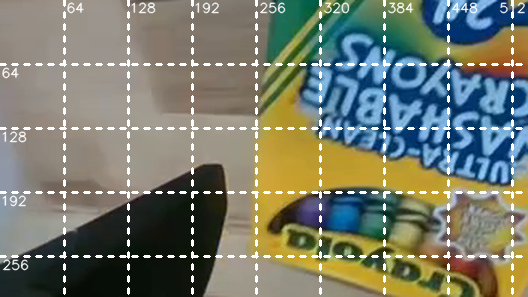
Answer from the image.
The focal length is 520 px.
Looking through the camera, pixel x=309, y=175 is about 0.12 metres away.
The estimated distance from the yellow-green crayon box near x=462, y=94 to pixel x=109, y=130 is 0.12 metres.
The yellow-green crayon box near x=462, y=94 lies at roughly 0.09 metres from the camera.
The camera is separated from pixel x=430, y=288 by 0.12 metres.
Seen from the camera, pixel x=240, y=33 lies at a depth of 0.14 metres.
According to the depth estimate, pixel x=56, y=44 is 0.16 metres from the camera.
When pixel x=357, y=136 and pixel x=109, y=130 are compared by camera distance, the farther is pixel x=109, y=130.
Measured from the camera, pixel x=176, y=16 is 0.14 metres away.
